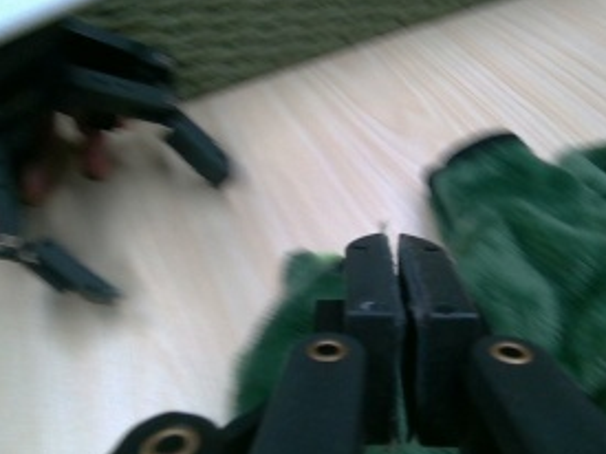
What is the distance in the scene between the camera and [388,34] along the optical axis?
1.121 ft

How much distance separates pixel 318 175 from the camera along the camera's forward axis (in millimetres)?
266

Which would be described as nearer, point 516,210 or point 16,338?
point 516,210

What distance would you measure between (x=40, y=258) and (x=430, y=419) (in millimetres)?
183

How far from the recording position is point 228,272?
0.768 feet

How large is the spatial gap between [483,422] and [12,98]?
0.739 feet

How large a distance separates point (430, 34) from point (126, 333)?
0.278m

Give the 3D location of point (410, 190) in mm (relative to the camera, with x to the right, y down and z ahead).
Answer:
(57, -19, 250)

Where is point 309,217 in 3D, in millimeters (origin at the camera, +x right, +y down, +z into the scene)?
(4, -5, 248)

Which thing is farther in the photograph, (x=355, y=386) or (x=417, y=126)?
(x=417, y=126)

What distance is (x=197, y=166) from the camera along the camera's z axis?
0.853ft

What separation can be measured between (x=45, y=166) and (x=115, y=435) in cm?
16.7

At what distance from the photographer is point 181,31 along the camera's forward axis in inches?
11.35

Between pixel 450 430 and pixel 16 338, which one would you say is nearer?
pixel 450 430

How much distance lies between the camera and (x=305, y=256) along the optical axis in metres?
0.227

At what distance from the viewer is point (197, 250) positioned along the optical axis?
9.66 inches

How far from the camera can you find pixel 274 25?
0.306 m

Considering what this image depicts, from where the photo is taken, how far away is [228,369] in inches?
7.98

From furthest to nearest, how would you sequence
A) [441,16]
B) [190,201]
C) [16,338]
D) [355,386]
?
1. [441,16]
2. [190,201]
3. [16,338]
4. [355,386]

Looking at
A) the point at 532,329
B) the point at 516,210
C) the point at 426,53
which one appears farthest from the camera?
the point at 426,53

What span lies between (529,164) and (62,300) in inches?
8.83

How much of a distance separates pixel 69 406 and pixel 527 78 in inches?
12.05

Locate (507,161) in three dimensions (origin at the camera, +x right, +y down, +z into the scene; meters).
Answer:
(0.089, -0.028, 0.202)
